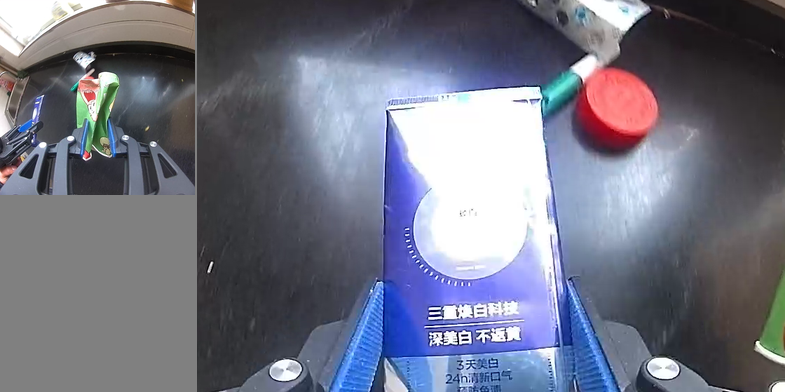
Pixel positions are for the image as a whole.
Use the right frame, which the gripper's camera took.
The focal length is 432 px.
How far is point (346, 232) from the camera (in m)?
0.23
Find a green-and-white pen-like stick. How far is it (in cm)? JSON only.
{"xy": [567, 83], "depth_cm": 27.7}
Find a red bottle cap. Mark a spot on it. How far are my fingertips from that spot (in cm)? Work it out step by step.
Where the fingertips would meet: at (468, 293), depth ≈ 13.1 cm
Red bottle cap: at (616, 109), depth ≈ 26.8 cm
Forward = object depth − fingertip depth = 26.8 − 13.1 = 13.7 cm
Right of the fingertips ≈ 9.6 cm
Down from the fingertips ≈ -8.1 cm
Distance = √(forward² + right² + down²) = √(13.7² + 9.6² + (-8.1)²) = 18.6 cm
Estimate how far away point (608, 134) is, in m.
0.27
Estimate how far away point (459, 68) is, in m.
0.29
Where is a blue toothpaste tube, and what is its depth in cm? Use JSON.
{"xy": [472, 259], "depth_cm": 12.3}
